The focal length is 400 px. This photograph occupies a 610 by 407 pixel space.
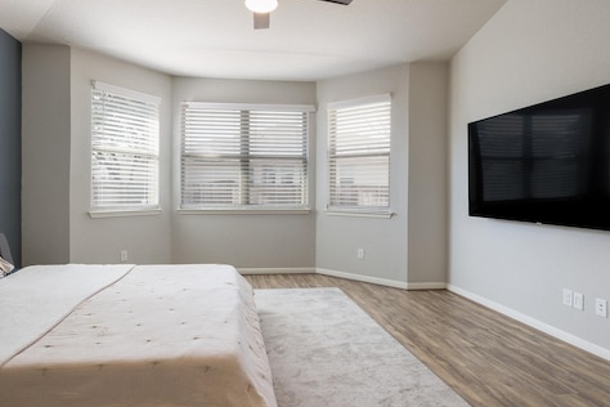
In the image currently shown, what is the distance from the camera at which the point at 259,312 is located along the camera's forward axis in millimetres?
3653

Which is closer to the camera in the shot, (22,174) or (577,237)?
(577,237)

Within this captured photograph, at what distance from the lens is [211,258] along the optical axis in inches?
207

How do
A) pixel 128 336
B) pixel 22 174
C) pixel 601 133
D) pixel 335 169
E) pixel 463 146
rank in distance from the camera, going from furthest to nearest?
pixel 335 169 → pixel 463 146 → pixel 22 174 → pixel 601 133 → pixel 128 336

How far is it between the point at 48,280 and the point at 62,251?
4.88 feet

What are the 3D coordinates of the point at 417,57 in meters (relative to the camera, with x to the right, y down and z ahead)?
(1.26, -1.67, 4.69)

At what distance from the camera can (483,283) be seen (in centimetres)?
424

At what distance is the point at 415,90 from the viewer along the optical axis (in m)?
4.82

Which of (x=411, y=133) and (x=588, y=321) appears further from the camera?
(x=411, y=133)

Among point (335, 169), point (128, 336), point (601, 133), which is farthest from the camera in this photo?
point (335, 169)

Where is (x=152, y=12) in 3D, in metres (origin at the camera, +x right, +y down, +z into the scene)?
(-1.39, -1.74, 3.50)

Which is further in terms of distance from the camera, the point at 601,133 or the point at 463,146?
the point at 463,146

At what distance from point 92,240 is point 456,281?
408 centimetres

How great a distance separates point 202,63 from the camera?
4683 mm

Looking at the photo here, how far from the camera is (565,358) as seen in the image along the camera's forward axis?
290 centimetres

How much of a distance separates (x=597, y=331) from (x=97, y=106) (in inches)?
193

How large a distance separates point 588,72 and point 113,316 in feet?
11.4

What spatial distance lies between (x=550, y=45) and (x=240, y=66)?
10.2ft

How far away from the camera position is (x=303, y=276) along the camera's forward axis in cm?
534

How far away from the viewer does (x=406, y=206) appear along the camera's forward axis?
4.81 metres

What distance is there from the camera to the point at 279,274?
17.7 feet

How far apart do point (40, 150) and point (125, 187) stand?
985 millimetres

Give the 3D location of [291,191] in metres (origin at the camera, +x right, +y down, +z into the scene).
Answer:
(-0.20, -0.17, 5.52)
